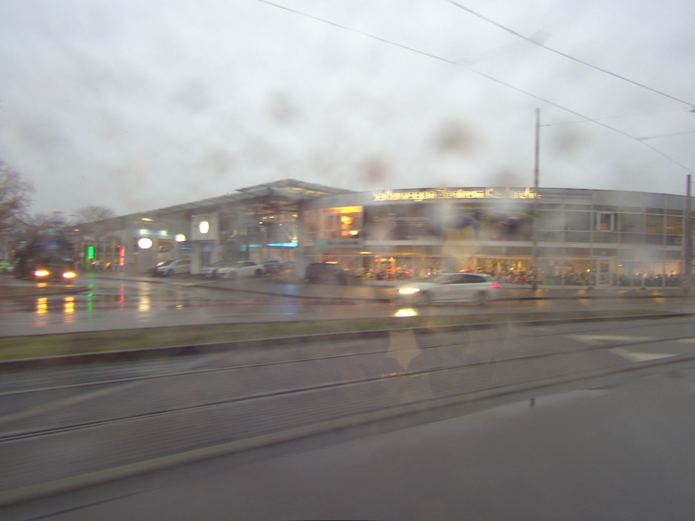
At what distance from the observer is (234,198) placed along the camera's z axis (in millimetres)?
39626

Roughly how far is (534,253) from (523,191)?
465 cm

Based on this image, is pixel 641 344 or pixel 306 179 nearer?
pixel 641 344

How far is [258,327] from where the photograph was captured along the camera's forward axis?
8.34 m

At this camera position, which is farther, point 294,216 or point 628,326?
point 294,216

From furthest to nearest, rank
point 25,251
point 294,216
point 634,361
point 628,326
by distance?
point 294,216
point 25,251
point 628,326
point 634,361

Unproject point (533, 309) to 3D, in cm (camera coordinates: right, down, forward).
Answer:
(576, 148, 1345)

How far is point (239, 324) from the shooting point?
8.55 metres

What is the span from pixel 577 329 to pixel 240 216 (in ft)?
112

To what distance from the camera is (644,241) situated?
3321 cm

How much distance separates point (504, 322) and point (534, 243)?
73.1ft

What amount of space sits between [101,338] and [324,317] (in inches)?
196

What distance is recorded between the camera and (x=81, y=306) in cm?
3154

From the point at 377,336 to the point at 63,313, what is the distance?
31.3 metres

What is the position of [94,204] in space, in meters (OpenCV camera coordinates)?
(-40.90, -8.63, 68.00)

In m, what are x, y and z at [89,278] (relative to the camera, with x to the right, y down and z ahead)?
(-19.66, 1.31, 32.03)

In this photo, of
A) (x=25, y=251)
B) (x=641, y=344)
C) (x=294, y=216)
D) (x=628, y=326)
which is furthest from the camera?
(x=294, y=216)

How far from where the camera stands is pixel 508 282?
32011mm

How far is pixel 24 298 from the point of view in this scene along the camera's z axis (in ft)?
97.5

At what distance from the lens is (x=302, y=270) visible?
128ft

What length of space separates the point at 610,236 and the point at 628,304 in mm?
19992

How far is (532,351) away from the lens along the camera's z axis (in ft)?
24.4
